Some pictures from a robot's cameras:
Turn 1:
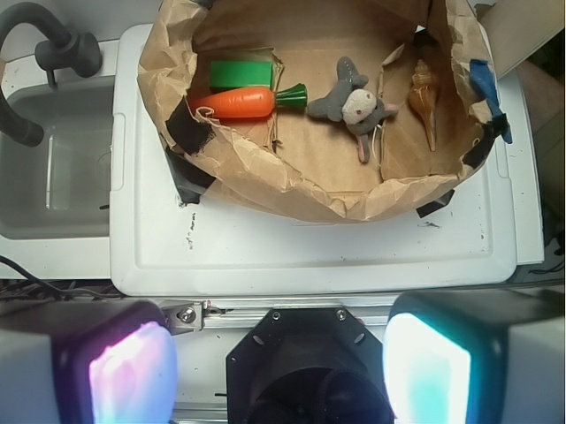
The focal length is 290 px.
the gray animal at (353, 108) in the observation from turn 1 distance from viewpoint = 25.2 cm
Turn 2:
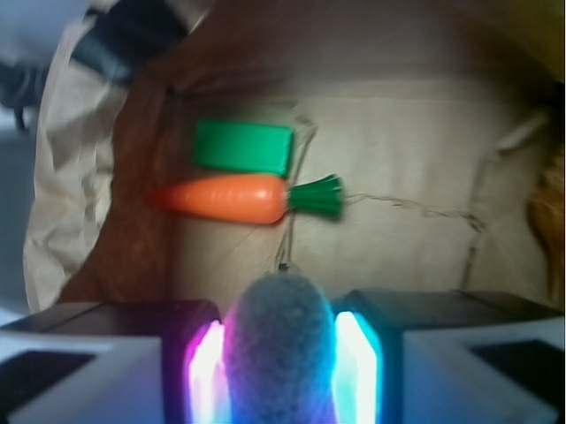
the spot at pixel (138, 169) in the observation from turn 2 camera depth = 18.8 cm
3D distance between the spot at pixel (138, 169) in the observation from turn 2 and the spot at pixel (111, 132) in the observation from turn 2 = 8.2 cm
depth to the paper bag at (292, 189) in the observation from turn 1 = 16.8 cm
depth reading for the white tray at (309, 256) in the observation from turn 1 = 28.5 cm
